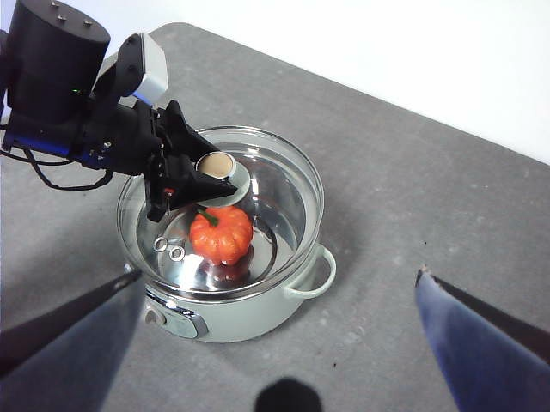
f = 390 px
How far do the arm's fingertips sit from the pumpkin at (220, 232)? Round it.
Something like 36 centimeters.

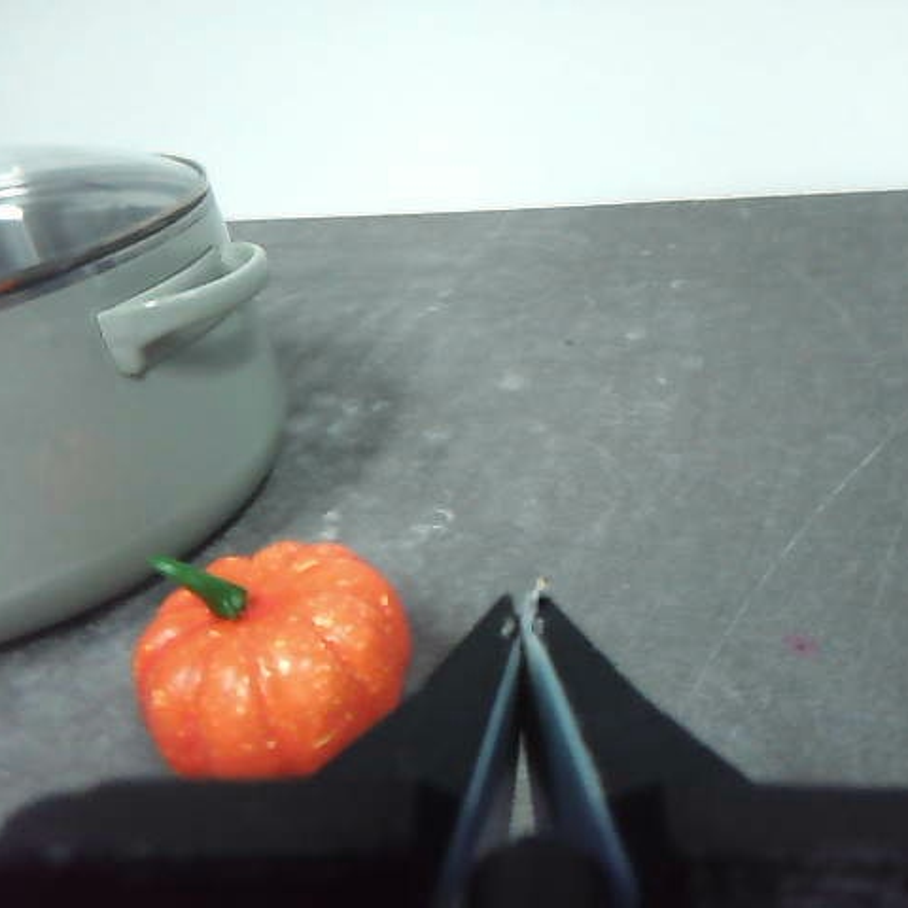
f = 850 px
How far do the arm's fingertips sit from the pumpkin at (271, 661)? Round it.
Something like 13 centimeters.

